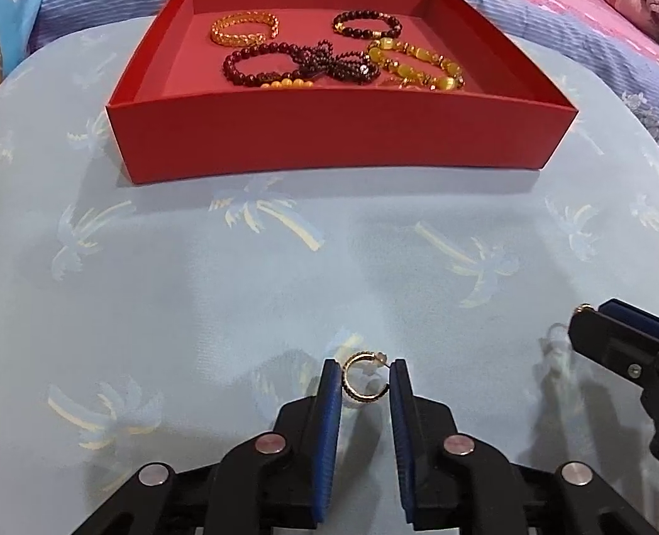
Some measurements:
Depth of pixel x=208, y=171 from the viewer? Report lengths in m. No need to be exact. 0.18 meters
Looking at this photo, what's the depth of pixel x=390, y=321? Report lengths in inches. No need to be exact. 6 inches
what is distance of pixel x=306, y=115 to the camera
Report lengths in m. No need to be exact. 0.16 meters
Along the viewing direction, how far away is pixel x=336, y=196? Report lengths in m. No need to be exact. 0.18 meters
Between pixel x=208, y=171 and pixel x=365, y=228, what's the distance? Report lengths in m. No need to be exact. 0.08 meters
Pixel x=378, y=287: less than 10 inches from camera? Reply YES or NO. YES
